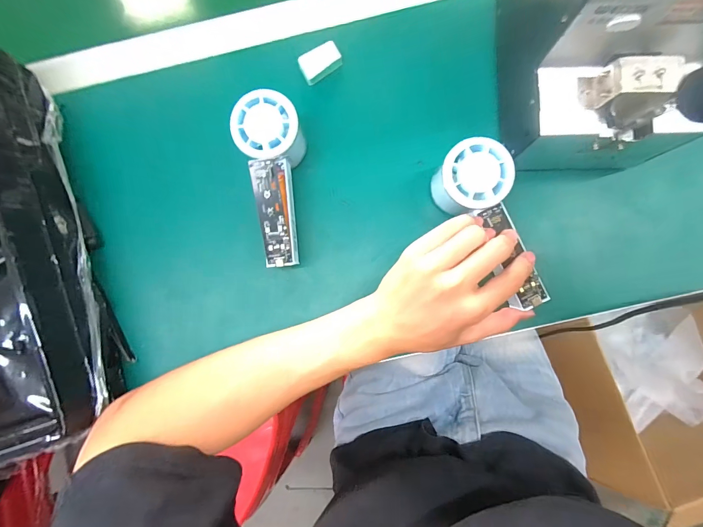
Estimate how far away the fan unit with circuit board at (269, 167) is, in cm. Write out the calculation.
Edges: (252, 90), (298, 264)
Real size ≈ 16.6 cm
Apparent size = sqrt((298 - 252)^2 + (264 - 90)^2) = 180 px
Focal length ≈ 340 px
Depth = focal length * real size / apparent size = 340 * 16.6 / 180 = 31.4 cm
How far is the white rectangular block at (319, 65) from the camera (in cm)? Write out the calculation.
Edges: (301, 72), (340, 52)
Real size ≈ 4.4 cm
Apparent size = sqrt((340 - 301)^2 + (72 - 52)^2) = 44 px
Depth = focal length * real size / apparent size = 340 * 4.4 / 44 = 34.0 cm
